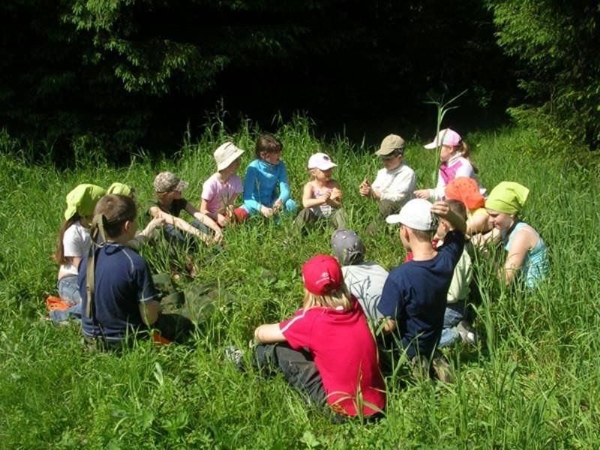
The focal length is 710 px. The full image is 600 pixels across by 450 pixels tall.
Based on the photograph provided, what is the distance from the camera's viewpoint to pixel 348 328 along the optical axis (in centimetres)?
361

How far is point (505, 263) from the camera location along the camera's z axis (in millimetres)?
4727

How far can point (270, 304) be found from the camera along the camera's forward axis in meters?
4.66

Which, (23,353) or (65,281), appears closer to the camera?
(23,353)

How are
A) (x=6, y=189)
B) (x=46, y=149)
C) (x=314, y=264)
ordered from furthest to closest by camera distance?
(x=46, y=149) → (x=6, y=189) → (x=314, y=264)

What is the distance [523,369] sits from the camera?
3.93 m

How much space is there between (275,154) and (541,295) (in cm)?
273

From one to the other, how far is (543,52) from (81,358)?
687cm

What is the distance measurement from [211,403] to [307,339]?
59 cm

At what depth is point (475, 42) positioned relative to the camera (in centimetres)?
1204

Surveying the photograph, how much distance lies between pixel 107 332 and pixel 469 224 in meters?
2.59

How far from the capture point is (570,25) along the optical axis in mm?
8148

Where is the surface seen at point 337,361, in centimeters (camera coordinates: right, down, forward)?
(19, 69, 359)

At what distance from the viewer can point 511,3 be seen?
895cm

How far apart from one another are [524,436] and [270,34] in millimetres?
6648

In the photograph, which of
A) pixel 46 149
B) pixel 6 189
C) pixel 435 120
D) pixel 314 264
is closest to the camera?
pixel 314 264

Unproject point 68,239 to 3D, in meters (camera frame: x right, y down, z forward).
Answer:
(-1.59, 0.10, 4.89)

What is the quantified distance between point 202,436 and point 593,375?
192cm

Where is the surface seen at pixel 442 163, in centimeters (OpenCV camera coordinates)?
(130, -57, 652)

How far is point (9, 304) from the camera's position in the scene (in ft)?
15.8

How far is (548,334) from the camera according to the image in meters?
4.14

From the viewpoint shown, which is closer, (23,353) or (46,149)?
(23,353)

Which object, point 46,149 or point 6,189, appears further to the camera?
point 46,149
